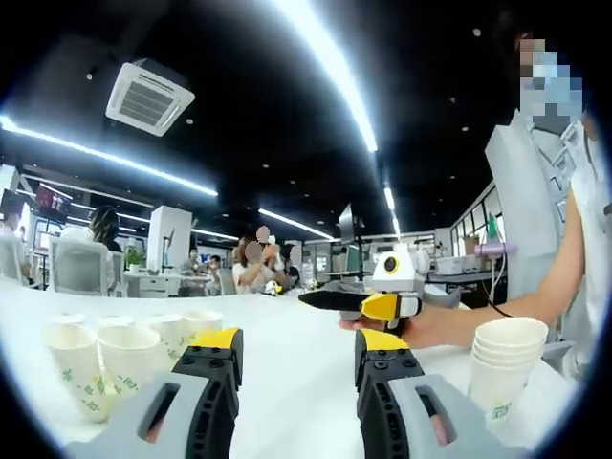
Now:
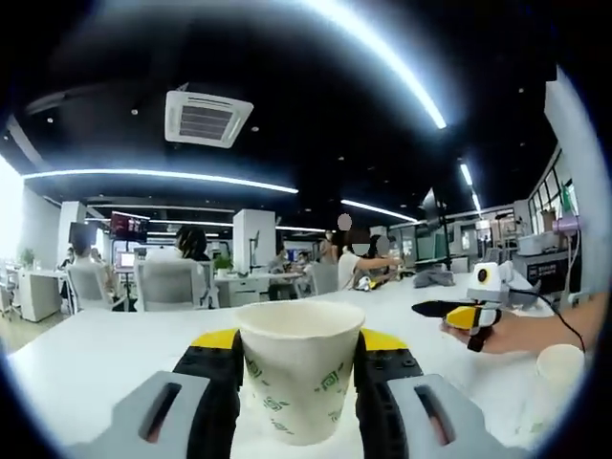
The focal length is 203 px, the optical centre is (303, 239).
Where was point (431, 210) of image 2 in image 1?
[347, 228]
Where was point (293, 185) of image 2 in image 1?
[214, 186]
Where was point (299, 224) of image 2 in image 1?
[214, 229]
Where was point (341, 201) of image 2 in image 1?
[259, 210]
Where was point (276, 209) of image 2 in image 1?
[194, 211]
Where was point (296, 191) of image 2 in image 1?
[216, 194]
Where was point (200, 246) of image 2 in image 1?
[112, 230]
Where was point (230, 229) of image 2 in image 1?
[147, 225]
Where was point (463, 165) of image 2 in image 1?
[387, 189]
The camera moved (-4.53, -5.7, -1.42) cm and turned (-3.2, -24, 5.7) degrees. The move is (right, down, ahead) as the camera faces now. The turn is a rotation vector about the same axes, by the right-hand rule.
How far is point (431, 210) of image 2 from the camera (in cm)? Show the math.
Same point in image 1: (347, 228)
Lens distortion: too large to triangulate
Depth ≈ 170.9 cm
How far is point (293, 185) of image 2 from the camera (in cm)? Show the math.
Same point in image 1: (214, 186)
Lens distortion: too large to triangulate
Depth ≈ 428.6 cm
